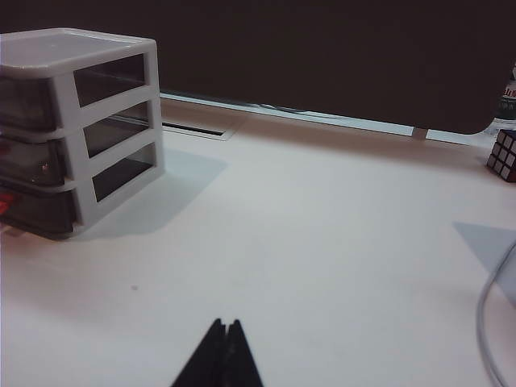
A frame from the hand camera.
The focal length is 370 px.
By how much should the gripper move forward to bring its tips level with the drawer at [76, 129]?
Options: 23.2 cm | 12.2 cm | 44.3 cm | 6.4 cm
23.2 cm
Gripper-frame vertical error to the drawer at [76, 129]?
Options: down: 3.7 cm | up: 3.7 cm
down: 3.7 cm
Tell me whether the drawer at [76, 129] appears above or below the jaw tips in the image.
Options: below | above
above
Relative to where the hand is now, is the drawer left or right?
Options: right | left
left
